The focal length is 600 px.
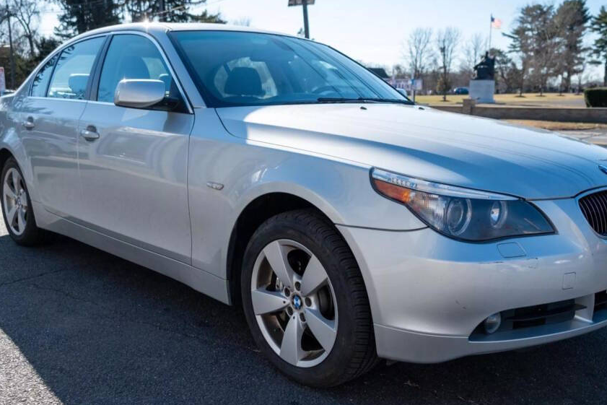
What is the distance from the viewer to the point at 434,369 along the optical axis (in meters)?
2.85

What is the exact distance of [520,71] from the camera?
261 feet

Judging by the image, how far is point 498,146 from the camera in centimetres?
261

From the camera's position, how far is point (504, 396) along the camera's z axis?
8.51 ft

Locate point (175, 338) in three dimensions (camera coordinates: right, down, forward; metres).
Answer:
(-0.69, 0.74, 3.21)

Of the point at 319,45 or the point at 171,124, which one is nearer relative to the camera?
the point at 171,124

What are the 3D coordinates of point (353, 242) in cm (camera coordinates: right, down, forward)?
(20, 16, 233)

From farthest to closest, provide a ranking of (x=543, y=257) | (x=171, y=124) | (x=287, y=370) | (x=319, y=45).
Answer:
1. (x=319, y=45)
2. (x=171, y=124)
3. (x=287, y=370)
4. (x=543, y=257)

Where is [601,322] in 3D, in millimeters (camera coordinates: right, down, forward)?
(1222, 492, 2414)

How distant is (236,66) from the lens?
3.45 meters

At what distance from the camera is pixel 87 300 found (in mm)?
3785

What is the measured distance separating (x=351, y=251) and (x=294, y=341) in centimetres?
56

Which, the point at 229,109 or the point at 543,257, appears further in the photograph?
the point at 229,109

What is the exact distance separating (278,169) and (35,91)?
3.03 m

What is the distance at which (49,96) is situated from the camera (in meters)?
4.53

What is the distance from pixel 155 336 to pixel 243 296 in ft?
2.26

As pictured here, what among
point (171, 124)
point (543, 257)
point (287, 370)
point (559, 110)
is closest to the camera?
point (543, 257)

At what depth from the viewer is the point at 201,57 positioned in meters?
3.41

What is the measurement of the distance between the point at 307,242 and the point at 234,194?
50 centimetres

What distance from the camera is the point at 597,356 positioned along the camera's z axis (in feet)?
9.81

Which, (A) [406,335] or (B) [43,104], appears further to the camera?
(B) [43,104]

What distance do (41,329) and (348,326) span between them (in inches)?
75.0

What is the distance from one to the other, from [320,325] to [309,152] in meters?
0.74
